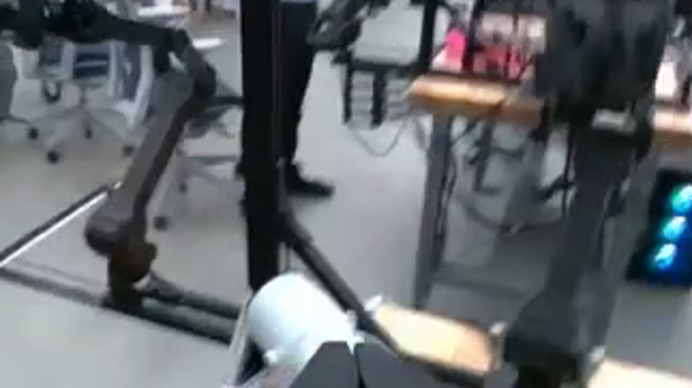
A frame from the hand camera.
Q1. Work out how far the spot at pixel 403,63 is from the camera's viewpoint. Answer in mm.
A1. 2193 millimetres

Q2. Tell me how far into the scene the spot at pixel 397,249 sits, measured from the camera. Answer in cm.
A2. 278.7 centimetres

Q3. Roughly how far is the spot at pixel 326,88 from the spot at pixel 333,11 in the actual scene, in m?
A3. 1.723 metres

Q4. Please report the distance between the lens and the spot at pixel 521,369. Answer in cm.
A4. 84.8 centimetres

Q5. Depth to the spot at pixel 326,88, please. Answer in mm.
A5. 3776 millimetres

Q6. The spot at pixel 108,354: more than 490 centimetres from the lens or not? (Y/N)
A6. N

